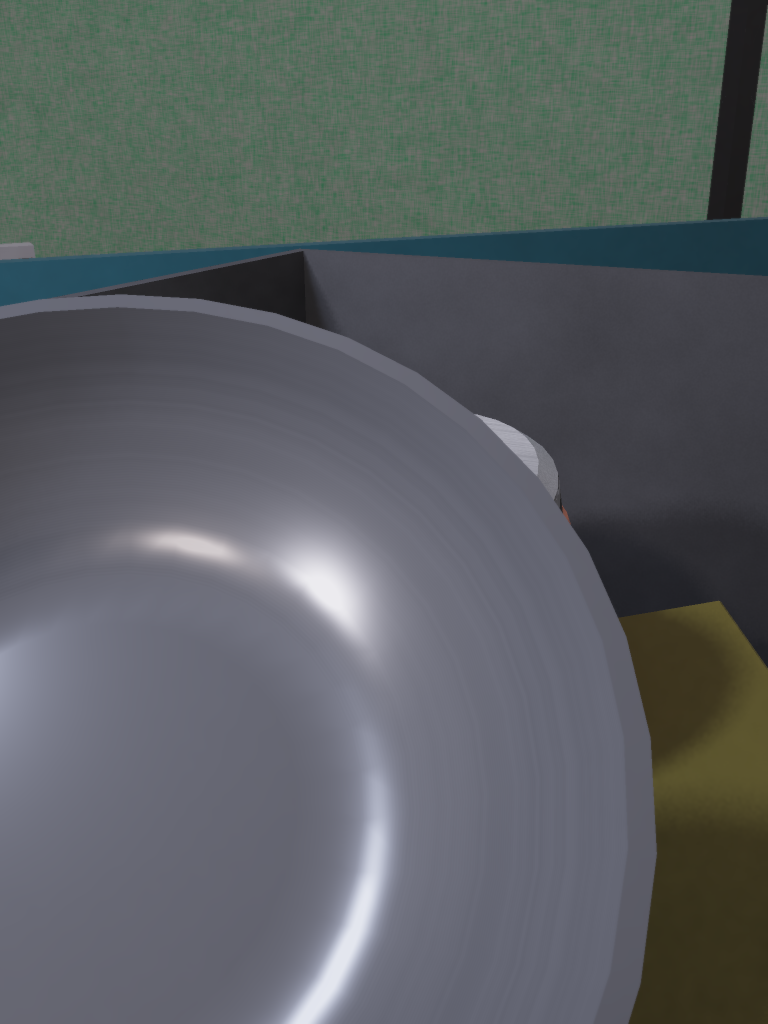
How much more depth does pixel (670, 346) have than pixel (601, 659)?
Options: 397 millimetres | 223 millimetres | 709 millimetres | 1265 millimetres
223 millimetres
How much more depth does pixel (426, 368) have than pixel (83, 1002)?
Options: 118 millimetres | 265 millimetres | 79 millimetres | 177 millimetres
265 millimetres
How much more depth does pixel (242, 164) have than pixel (454, 995)?
Options: 2274 millimetres | 6099 millimetres | 3725 millimetres
3725 millimetres
For this image, determine the depth of pixel (229, 287).
Options: 180 millimetres | 357 millimetres
357 millimetres
Please determine how far apart pixel (229, 287) and pixel (83, 1002) are.
Options: 277 millimetres | 29 millimetres | 62 millimetres | 131 millimetres
277 millimetres
Estimate the real-world distance between pixel (601, 659) and pixel (426, 368).
Options: 516 millimetres | 282 millimetres
282 millimetres
how far pixel (454, 995) from pixel (242, 164)
Options: 998 millimetres | 1590 millimetres | 4036 millimetres | 2533 millimetres
4036 millimetres
